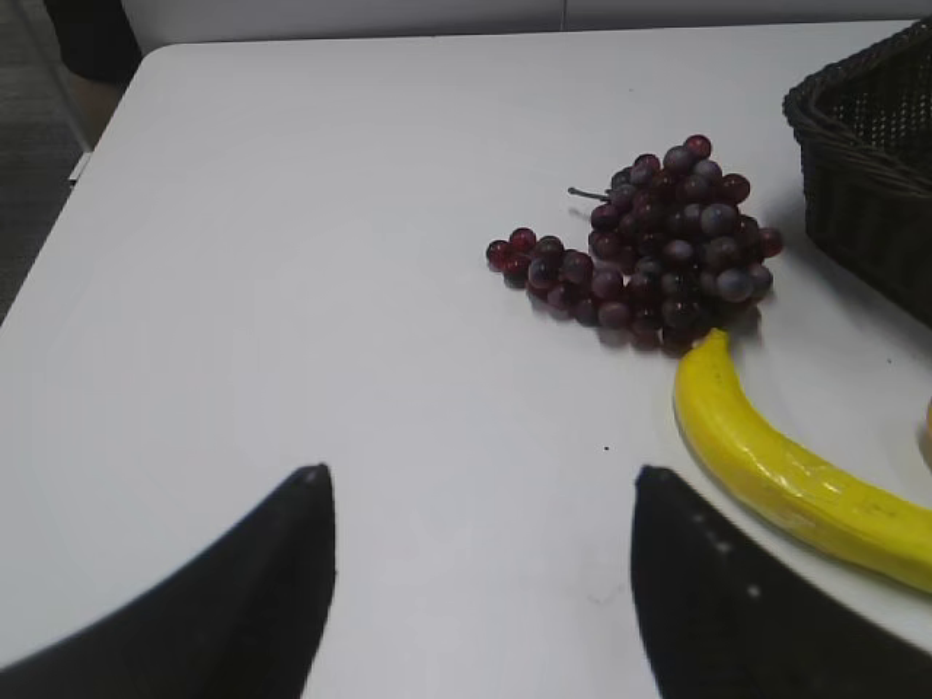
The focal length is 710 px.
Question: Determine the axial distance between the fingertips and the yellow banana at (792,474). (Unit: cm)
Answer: Still 19.7cm.

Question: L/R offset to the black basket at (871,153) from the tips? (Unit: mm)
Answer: 215mm right to line up with the black basket at (871,153).

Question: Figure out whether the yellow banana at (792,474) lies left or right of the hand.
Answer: My answer: right.

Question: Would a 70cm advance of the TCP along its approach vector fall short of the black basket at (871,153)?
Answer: no

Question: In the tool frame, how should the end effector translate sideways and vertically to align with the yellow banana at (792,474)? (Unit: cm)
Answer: The in-plane displacement from the gripper axis to the yellow banana at (792,474) amounts to 15.0cm right and 11.2cm down.

